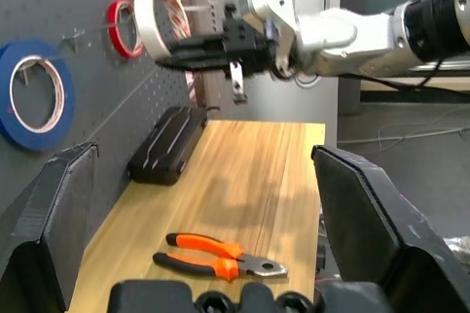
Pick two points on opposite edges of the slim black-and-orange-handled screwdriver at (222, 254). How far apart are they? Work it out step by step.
True size ≈ 4.0 cm
Edges: (217, 276), (225, 243)
Apparent size = sqrt((225 - 217)^2 + (276 - 243)^2) = 34 px
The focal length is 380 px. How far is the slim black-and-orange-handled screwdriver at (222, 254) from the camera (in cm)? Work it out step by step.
Distance = focal length * true size / apparent size = 380 * 4.0 / 34 = 44.7 cm
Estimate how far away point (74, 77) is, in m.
0.480
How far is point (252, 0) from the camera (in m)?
0.337
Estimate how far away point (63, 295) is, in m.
0.091
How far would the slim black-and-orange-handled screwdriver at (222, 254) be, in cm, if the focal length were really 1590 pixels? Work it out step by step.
Distance = focal length * true size / apparent size = 1590 * 4.0 / 34 = 187.1 cm
